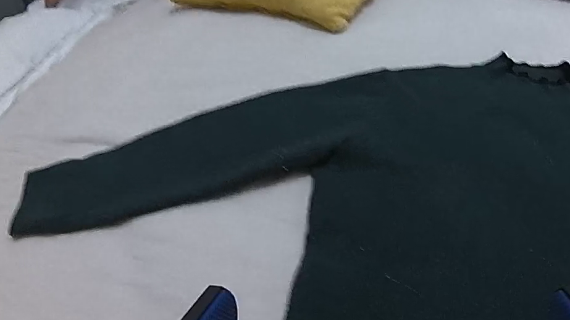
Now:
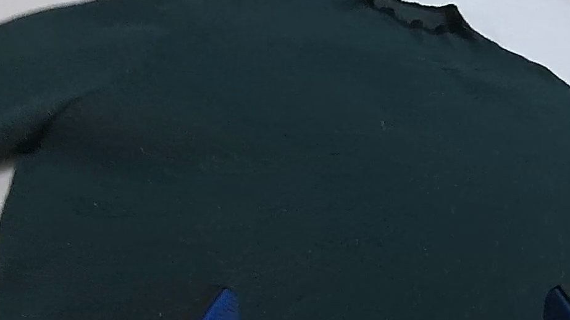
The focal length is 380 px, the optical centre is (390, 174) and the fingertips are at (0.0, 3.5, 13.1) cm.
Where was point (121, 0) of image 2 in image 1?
[349, 82]
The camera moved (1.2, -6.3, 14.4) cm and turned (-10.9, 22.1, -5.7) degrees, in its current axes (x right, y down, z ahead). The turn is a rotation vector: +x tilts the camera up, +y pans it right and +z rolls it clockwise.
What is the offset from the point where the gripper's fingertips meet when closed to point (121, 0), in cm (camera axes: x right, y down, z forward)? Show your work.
In image 1: (349, 82)
Lens distortion: too large to triangulate
Depth: about 19.9 cm
Right of the camera: about -19.2 cm
Down from the camera: about -12.4 cm
From the fingertips = (right, down, depth) - fingertips = (-19.2, -12.4, 19.9) - (0.0, 3.5, 13.1) = (-19.2, -15.9, 6.8) cm
If I closed now, would that point be between the fingertips? no
